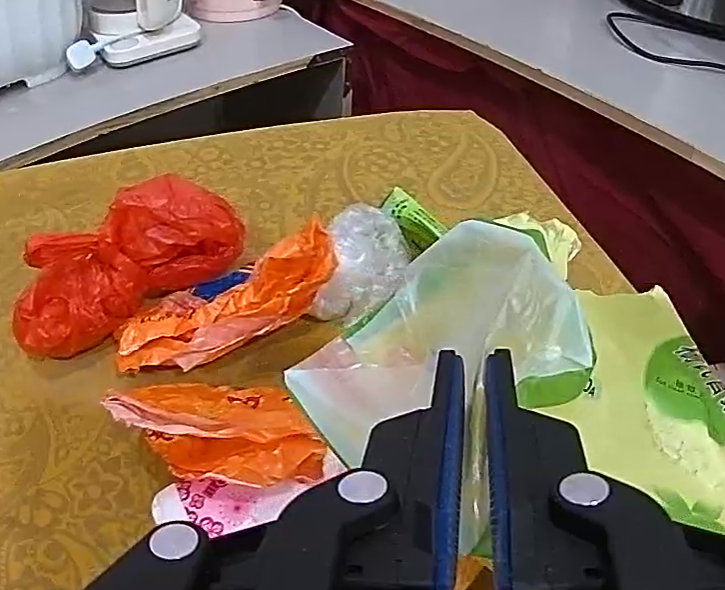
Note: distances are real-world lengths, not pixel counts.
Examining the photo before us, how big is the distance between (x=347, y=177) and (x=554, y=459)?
0.430 metres

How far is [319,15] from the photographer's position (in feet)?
2.870

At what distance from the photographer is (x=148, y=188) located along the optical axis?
0.334 meters

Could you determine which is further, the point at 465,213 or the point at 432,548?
the point at 465,213

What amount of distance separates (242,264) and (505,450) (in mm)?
346

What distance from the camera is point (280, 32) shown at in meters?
0.798

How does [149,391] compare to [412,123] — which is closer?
[149,391]

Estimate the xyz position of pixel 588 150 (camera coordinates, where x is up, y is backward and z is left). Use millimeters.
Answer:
(175, -700, -275)

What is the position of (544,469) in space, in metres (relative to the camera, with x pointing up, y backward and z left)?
(-0.026, -0.086, -0.026)

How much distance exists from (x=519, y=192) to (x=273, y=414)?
0.316m

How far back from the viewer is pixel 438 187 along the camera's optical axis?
0.491 meters

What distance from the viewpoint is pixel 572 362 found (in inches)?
4.95

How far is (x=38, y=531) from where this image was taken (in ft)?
0.911

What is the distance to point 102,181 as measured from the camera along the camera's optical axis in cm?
48.7

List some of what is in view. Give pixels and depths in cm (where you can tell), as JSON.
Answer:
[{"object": "counter", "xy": [673, 79], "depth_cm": 60.6}, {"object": "thin yellow-green plastic bag", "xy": [683, 419]}, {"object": "red bag", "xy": [124, 269], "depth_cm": 33.8}, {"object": "pink wrapper", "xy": [214, 504]}]

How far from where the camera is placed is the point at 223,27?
0.805m

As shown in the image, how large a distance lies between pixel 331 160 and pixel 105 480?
321mm

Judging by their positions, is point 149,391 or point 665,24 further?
point 665,24
